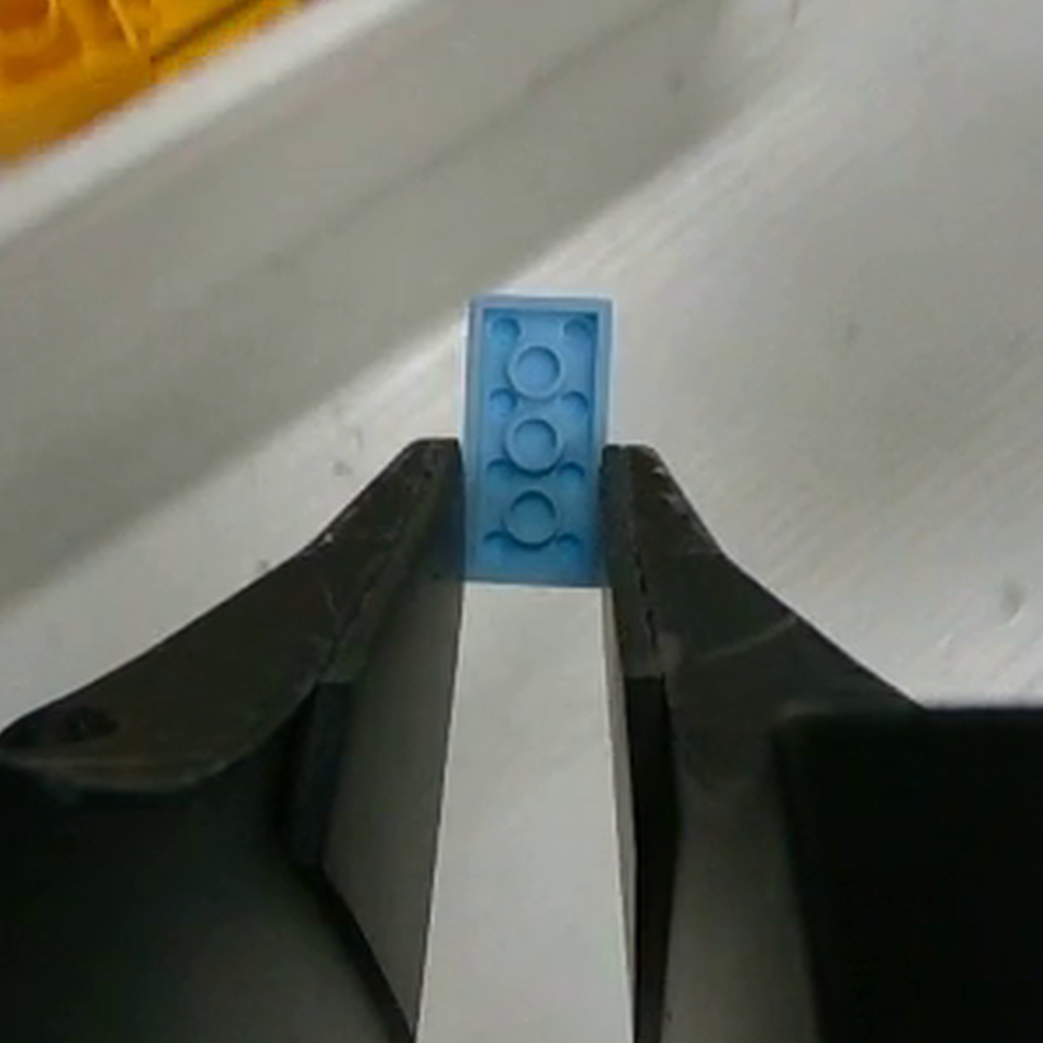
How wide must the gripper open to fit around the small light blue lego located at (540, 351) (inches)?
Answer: 0.6 inches
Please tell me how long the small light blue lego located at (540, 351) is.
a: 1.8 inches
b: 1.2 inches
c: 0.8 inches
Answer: b: 1.2 inches
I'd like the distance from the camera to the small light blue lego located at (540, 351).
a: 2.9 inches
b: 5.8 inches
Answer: b: 5.8 inches
